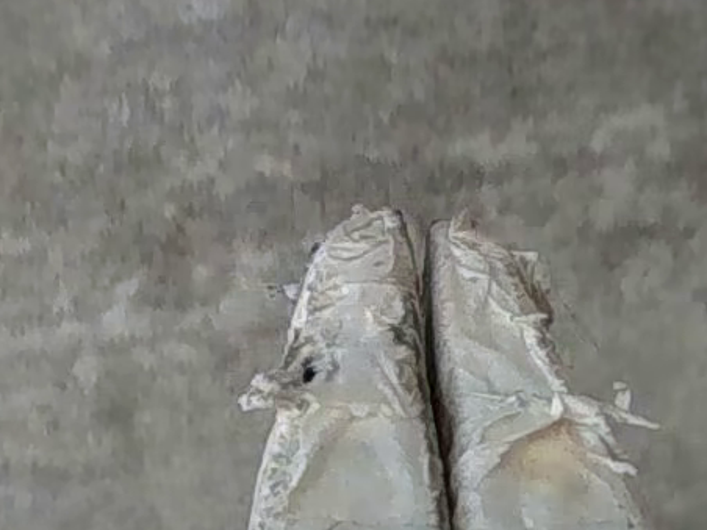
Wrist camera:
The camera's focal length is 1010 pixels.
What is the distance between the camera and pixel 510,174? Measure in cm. 68.2 centimeters
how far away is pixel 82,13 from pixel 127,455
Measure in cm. 32.2 centimeters
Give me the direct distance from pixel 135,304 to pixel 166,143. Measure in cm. 11.6 centimeters
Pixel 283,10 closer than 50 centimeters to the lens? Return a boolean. False
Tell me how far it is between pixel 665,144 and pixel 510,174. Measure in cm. 10.4 centimeters
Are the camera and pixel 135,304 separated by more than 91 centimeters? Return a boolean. False
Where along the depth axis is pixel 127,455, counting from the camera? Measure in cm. 65.2 centimeters
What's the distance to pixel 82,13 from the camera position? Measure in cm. 73.5 centimeters
